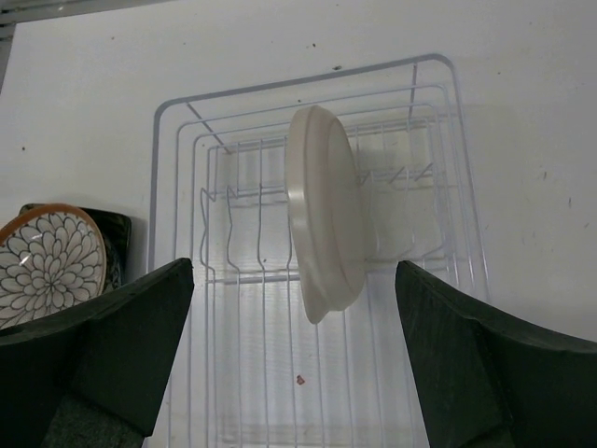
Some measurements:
Estimate how far from the lens the spot at (521, 288) is.
38.1 centimetres from the camera.
Does the spot at (438, 171) or the spot at (503, 338) sit farther from the camera?
The spot at (438, 171) is the farther one.
How much further away from here is the spot at (150, 413) than the spot at (452, 381)?
Something like 2.0 centimetres.
Judge whether the spot at (58, 294) lies more than 20 centimetres away from the camera.
Yep.
Tell me how far into the scene the spot at (183, 42) sits, measured from the camera.
About 55.0 centimetres from the camera.
Find the distance between the spot at (521, 288) and the spot at (150, 413).
I'd say 38.5 centimetres.
Could you tell me how far apart the spot at (183, 42) and the spot at (452, 381) really are?
Roughly 59.7 centimetres.
